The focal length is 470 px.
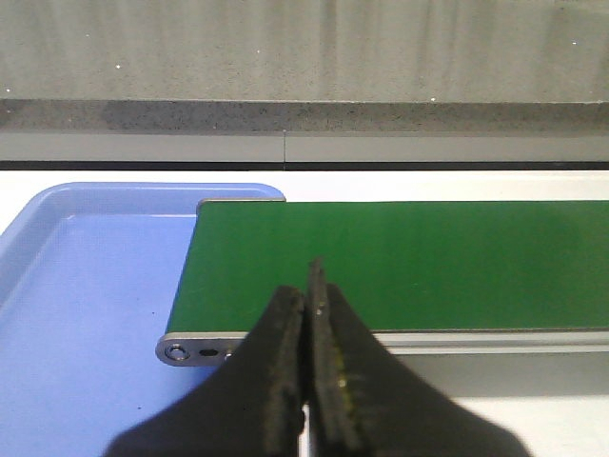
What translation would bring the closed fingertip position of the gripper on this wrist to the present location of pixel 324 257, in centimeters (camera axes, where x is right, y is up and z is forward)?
(1.6, -0.4, 24.6)

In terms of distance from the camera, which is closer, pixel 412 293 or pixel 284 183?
pixel 412 293

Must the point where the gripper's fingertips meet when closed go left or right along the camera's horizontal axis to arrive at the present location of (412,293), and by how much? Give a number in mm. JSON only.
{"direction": "right", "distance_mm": 76}

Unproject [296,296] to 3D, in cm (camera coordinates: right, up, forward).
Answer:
(-0.2, -1.9, 10.5)

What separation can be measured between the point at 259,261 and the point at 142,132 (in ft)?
0.969

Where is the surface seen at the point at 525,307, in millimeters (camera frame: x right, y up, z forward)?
(152, -67, 325)

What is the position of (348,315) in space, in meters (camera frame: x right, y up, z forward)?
(0.009, -0.021, 0.094)

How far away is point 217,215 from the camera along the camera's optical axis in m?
0.401

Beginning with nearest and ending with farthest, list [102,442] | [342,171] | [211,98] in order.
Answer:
[102,442] → [211,98] → [342,171]

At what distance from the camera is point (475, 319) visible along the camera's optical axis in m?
0.314

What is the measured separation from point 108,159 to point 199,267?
311mm

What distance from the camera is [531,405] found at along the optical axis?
344 millimetres

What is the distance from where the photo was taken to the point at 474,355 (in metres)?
0.324

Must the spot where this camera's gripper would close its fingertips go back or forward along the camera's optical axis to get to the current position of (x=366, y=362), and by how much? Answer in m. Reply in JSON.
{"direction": "back", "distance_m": 0.040}

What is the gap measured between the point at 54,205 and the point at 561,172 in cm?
60.7

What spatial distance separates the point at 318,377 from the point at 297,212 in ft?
1.082

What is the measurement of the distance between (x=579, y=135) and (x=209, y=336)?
1.661 feet

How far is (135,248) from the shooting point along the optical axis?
462 mm

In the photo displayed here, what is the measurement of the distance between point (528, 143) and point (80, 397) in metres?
0.544

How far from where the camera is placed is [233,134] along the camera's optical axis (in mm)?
570

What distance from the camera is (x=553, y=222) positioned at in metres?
0.407

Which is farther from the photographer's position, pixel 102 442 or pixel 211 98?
pixel 211 98

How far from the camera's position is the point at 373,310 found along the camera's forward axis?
0.319 metres

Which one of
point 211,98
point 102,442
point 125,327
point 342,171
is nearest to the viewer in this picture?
point 102,442

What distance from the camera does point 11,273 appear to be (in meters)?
0.417

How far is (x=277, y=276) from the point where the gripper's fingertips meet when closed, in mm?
229
